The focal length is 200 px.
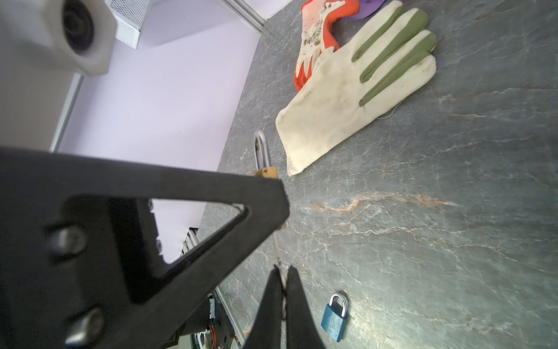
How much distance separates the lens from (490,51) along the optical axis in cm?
18.4

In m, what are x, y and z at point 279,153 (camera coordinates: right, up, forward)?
(-0.005, 0.029, 0.401)

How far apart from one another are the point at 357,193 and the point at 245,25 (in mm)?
695

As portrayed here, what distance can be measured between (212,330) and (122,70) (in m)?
0.633

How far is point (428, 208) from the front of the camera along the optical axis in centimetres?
19.0

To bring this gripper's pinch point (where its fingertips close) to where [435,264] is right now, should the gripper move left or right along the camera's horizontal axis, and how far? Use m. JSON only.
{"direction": "right", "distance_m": 0.138}

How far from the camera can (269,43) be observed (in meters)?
0.586

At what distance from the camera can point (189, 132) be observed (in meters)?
0.626

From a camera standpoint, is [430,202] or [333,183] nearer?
[430,202]

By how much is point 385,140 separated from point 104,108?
661 mm

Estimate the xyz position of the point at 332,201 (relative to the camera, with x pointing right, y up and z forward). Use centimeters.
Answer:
(7.1, -4.4, 27.4)

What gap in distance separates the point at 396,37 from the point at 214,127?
56.1 centimetres

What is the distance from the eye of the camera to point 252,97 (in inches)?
22.87

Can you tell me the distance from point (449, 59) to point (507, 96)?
0.222 feet

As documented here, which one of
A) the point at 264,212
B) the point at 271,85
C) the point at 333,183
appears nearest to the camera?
the point at 264,212

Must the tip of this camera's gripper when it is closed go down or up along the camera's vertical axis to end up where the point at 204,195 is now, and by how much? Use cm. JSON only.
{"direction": "up", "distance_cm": 4.2}

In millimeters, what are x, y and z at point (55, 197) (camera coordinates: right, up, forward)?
(-57, -7, 49)

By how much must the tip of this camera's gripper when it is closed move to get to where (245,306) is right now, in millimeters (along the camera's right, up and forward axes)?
(-67, -187, 265)

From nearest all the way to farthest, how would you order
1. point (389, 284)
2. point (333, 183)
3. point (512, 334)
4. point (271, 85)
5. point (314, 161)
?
point (512, 334) < point (389, 284) < point (333, 183) < point (314, 161) < point (271, 85)

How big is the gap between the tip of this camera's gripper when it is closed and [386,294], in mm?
163

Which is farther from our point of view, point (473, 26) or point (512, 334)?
point (473, 26)

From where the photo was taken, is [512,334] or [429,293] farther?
[429,293]

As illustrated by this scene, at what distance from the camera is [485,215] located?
16.0 cm

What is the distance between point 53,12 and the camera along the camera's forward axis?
2.62 inches

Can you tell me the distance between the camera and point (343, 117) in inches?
11.28

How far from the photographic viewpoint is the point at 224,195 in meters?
0.069

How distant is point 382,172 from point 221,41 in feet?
2.155
